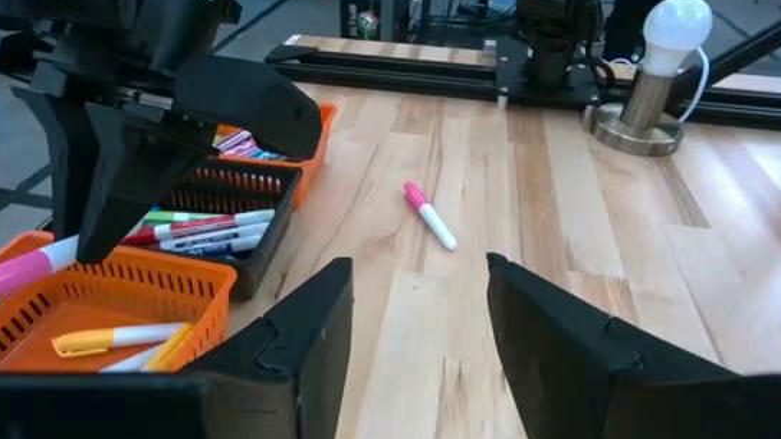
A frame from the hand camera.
Please estimate the fingertips' distance from the pink-capped white marker near column 417, row 202. Use centimetres. A rough figure will do.

31cm.

For the yellow cap near column 85, row 341, what's the left/right correction for the gripper (centimetres)? A rough figure will do.

Left by 19cm.

Compute the distance between the fingertips and the orange bin near column 145, row 287. Use centimetres. A rough figure will do.

25cm.

Up-down offset from the TCP line to the yellow cap near column 85, row 341, per the wrist camera (centimetres)? A rough figure will do.

Down by 12cm.

What is the distance between the camera and the yellow cap near column 85, row 341 (centimetres)? A rough figure will do.

28cm.

